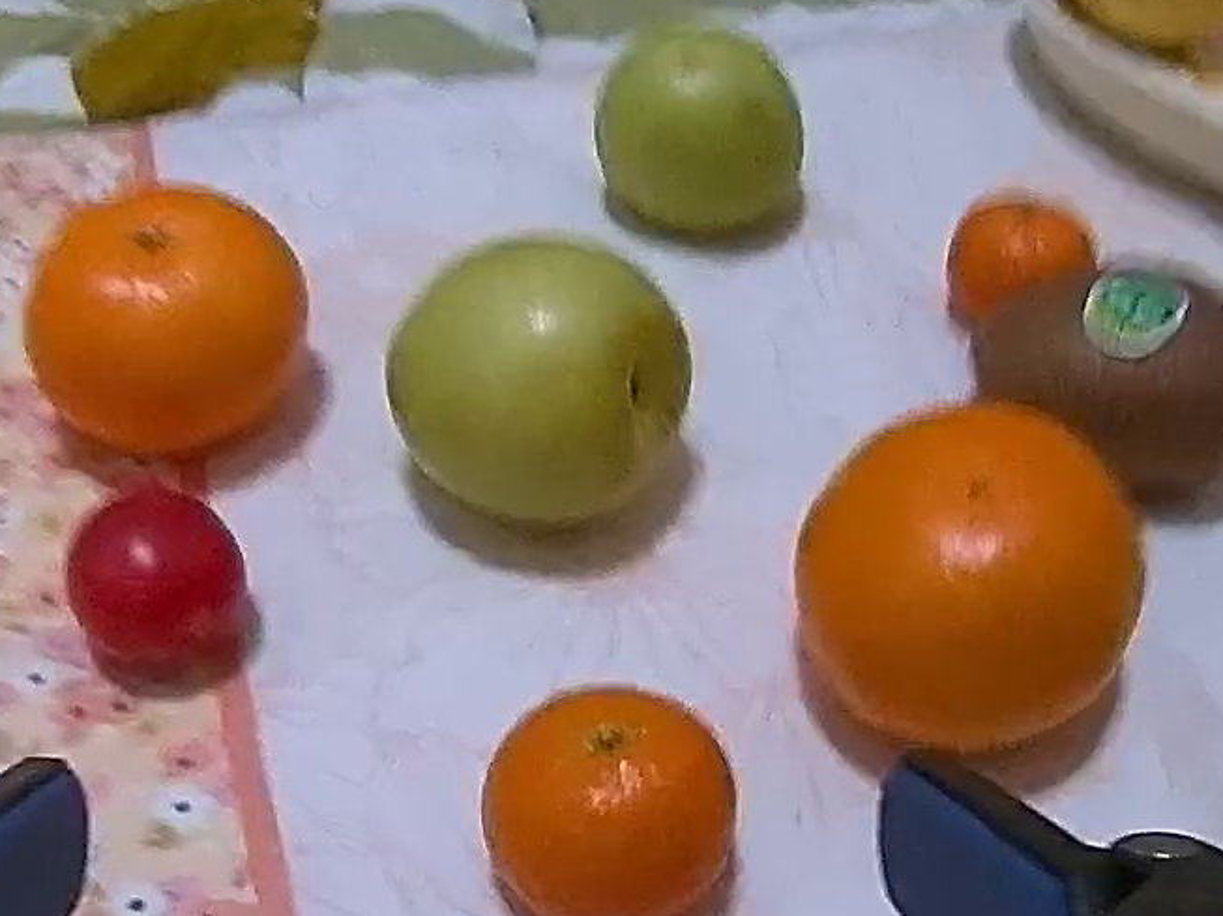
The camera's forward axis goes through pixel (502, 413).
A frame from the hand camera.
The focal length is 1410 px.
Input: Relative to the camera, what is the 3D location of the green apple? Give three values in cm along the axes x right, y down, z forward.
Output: 0.9, -1.3, 24.1
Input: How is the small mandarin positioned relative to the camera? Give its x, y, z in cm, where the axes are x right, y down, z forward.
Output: 1.6, 4.9, 19.1
